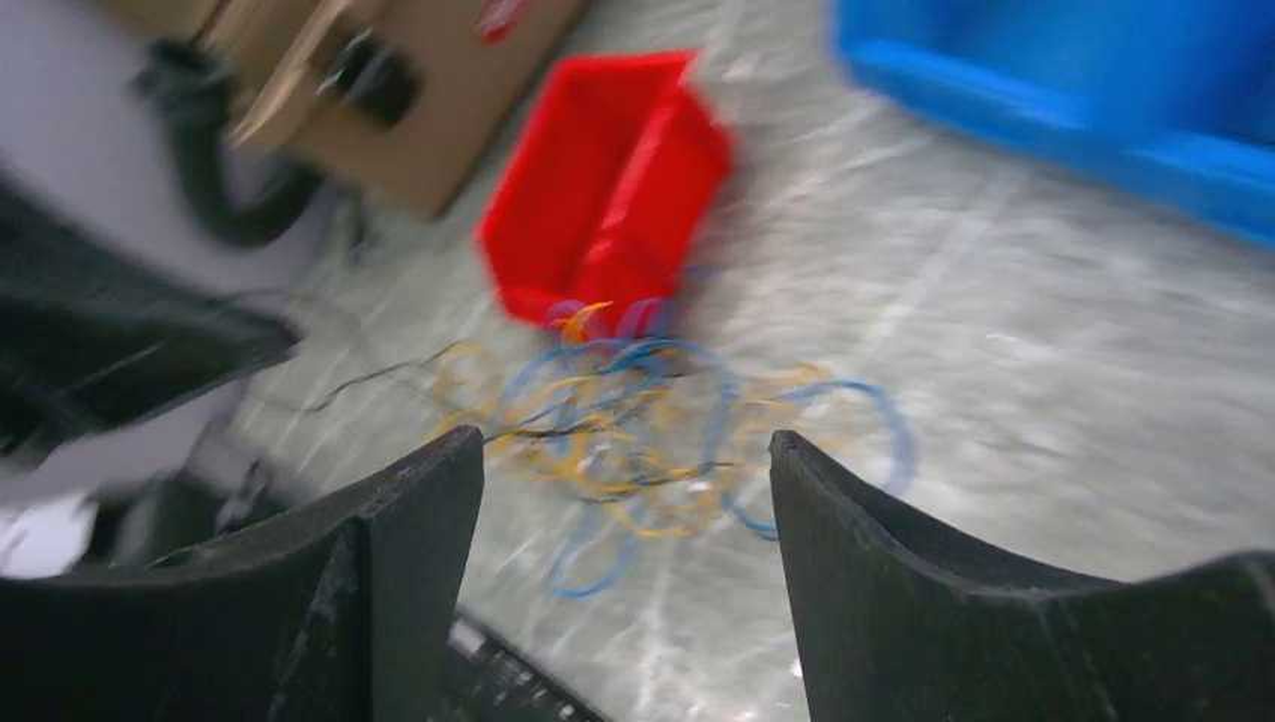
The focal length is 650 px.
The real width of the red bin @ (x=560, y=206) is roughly 13 cm.
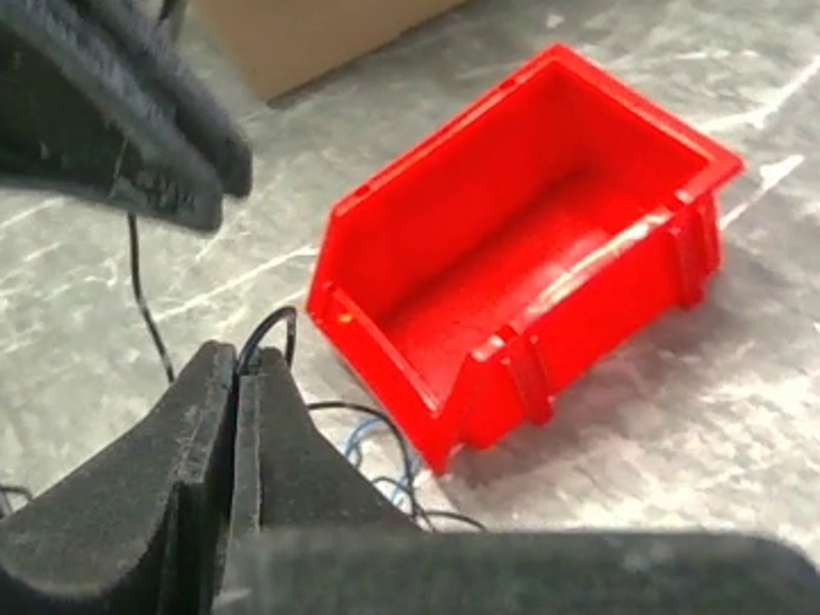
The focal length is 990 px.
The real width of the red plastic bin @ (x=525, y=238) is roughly 13 cm.
